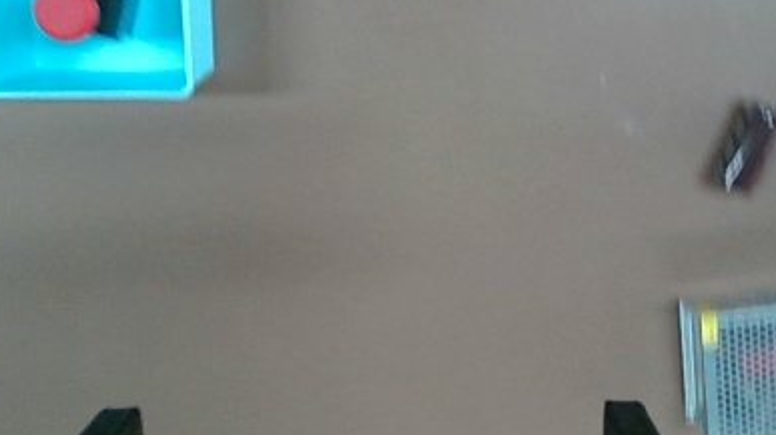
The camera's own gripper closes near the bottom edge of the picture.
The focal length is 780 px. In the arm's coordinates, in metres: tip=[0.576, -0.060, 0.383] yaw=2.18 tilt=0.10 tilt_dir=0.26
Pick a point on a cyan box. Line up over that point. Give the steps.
Cyan box: pixel (195, 11)
Going straight down, the gripper lands at: (432, 113)
Offset right in the picture ≈ -0.147 m
Offset up in the picture ≈ 0.077 m
Picture right, in the arm's axes = (cos(yaw), sin(yaw)) = (cos(2.18), sin(2.18)) = (-0.572, 0.820)
Picture up, in the arm's axes = (-sin(yaw), cos(yaw)) = (-0.820, -0.572)
Move = offset right · picture right + offset up · picture up = -0.147 · (-0.572, 0.820) + 0.077 · (-0.820, -0.572) = (0.021, -0.165) m
Goal = tip + move = (0.576, -0.060) + (0.021, -0.165) = (0.597, -0.225) m
Length of the move = √(0.021² + (-0.165)²) = 0.166 m
Lined up before the move (within 0.02 m)? 0.166 ≥ 0.02, so no
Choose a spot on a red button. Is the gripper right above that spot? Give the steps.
Red button: pixel (67, 7)
Going straight down, the gripper lands at: (432, 113)
Offset right in the picture ≈ -0.215 m
Offset up in the picture ≈ 0.081 m
Picture right, in the arm's axes = (cos(yaw), sin(yaw)) = (cos(2.18), sin(2.18)) = (-0.572, 0.820)
Picture up, in the arm's axes = (-sin(yaw), cos(yaw)) = (-0.820, -0.572)
Move = offset right · picture right + offset up · picture up = -0.215 · (-0.572, 0.820) + 0.081 · (-0.820, -0.572) = (0.057, -0.223) m
Goal = tip + move = (0.576, -0.060) + (0.057, -0.223) = (0.633, -0.283) m
Length of the move = √(0.057² + (-0.223)²) = 0.230 m
Lined up (within 0.02 m)? 0.230 ≥ 0.02, so no
